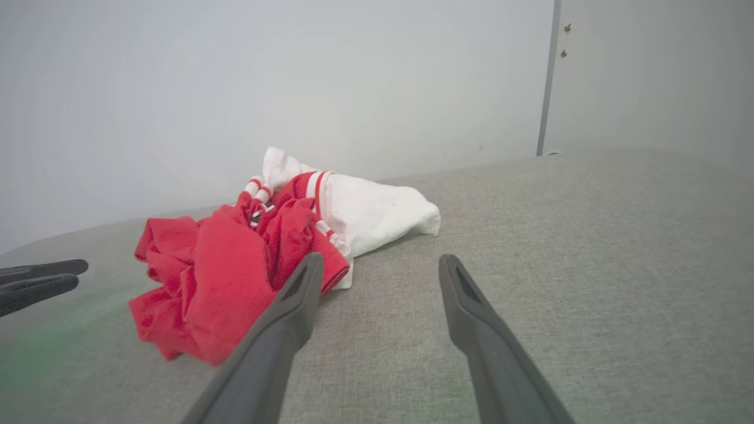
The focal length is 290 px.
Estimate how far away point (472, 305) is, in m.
0.081
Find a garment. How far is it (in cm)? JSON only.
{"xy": [221, 259], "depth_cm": 15.7}
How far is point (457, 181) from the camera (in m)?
0.324
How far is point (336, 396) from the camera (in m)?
0.152
